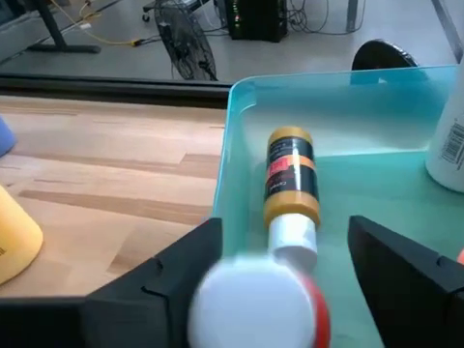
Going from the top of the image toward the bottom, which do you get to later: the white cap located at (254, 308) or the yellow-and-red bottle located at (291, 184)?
The white cap.
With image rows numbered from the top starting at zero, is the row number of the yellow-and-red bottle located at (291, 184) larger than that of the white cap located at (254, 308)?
No.
